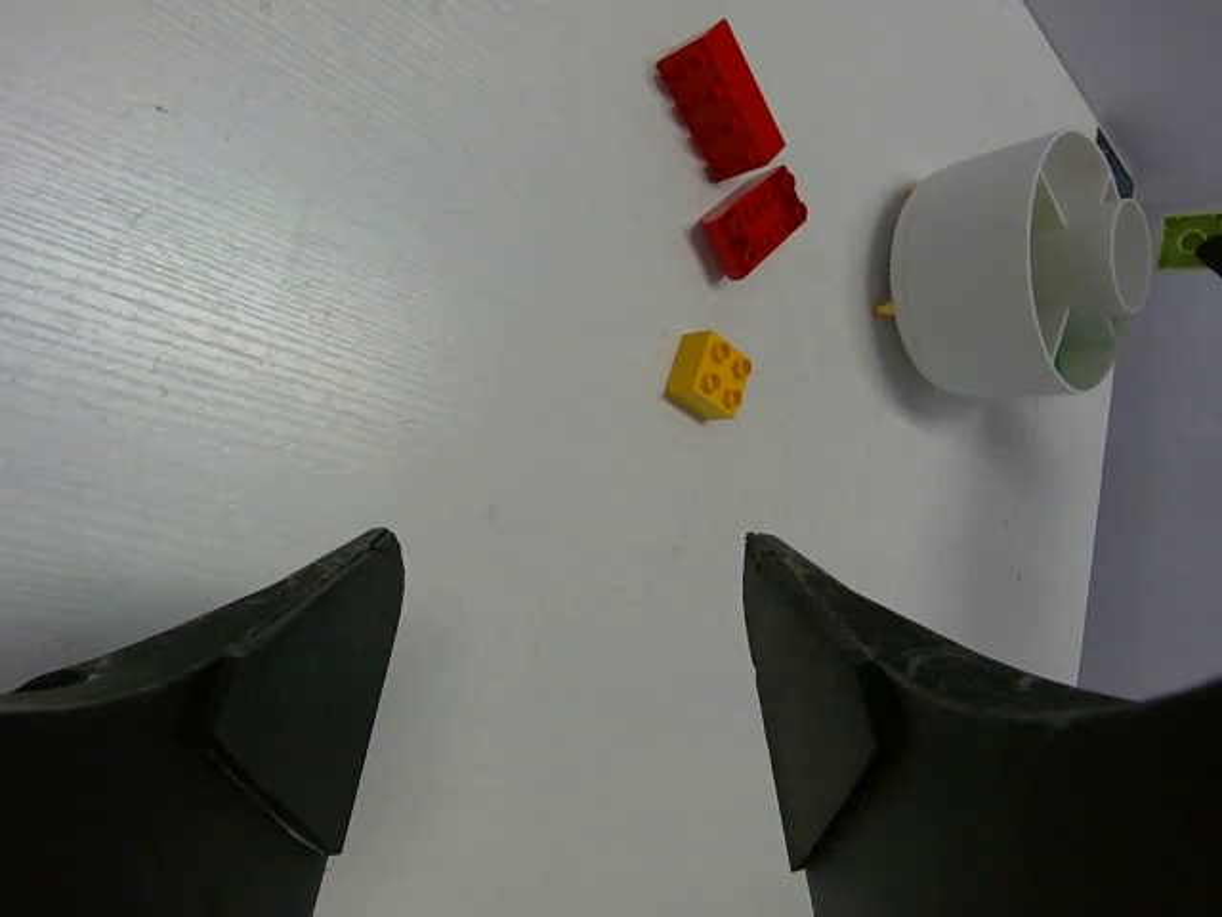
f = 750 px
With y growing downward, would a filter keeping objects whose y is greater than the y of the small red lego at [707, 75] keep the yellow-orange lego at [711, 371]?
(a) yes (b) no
(a) yes
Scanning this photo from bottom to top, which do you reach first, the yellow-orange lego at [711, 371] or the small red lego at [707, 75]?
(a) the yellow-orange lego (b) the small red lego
(a) the yellow-orange lego
